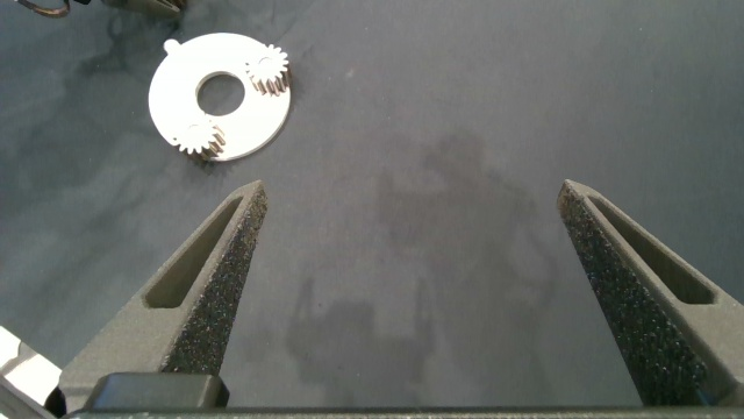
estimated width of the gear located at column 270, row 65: 4.0 cm
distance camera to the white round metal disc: 38.6 cm
